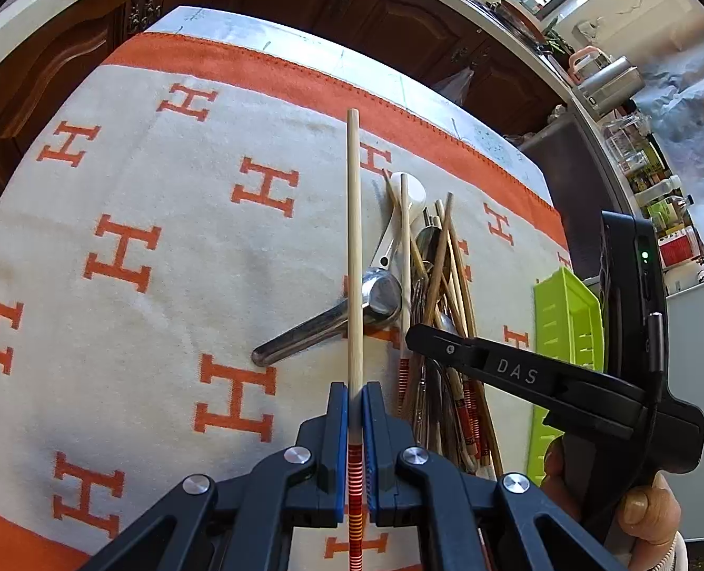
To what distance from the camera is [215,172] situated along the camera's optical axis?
211mm

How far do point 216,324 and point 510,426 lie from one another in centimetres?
26.8

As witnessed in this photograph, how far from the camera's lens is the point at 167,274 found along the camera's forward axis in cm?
17.4

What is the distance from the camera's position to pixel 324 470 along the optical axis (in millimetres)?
73

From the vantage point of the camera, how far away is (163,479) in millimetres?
132

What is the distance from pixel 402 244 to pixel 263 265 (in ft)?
0.353

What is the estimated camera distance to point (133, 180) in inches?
7.08

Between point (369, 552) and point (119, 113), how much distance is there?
15.14 inches

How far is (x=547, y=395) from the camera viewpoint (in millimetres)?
102

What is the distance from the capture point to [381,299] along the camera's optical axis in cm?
21.1

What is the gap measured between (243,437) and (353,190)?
0.473 feet

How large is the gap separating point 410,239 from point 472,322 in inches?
3.65

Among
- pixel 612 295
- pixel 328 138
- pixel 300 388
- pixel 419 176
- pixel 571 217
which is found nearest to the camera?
pixel 612 295

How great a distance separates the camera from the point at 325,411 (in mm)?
190

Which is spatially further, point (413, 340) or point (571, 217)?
point (571, 217)

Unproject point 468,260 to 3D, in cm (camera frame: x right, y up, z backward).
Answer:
(11.3, 2.5, -30.1)

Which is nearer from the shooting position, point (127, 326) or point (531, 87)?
point (127, 326)

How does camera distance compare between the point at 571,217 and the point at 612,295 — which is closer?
the point at 612,295

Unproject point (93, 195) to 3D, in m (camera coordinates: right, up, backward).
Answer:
(-0.174, 0.066, -0.163)

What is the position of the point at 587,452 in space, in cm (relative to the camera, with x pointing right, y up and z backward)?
(10.4, -7.1, -10.0)

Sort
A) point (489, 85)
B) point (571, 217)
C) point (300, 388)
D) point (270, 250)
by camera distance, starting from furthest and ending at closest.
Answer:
point (489, 85) > point (571, 217) > point (270, 250) > point (300, 388)

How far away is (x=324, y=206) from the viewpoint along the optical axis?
0.243m

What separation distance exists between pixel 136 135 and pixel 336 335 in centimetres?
21.8
